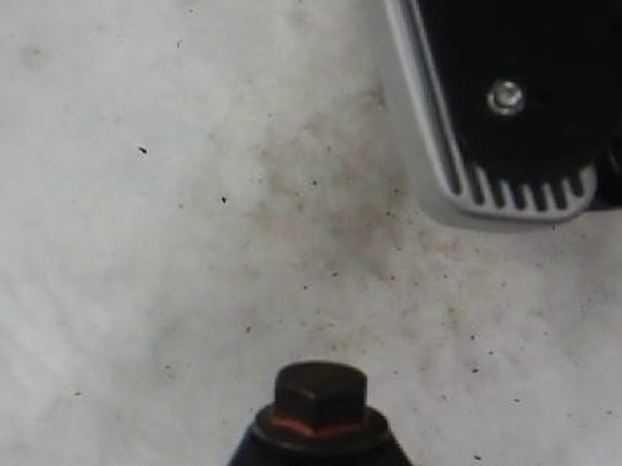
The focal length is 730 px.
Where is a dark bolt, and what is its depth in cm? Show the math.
Pixel: (319, 397)
Endpoints: (274, 399), (365, 399)
Apparent size = 365 - 274 = 91 px
Physical size ≈ 1.3 cm
Depth = focal length * physical size / apparent size = 730 * 1.3 / 91 = 10.4 cm
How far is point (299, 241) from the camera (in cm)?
25.7
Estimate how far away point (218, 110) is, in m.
0.264
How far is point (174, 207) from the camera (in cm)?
25.6
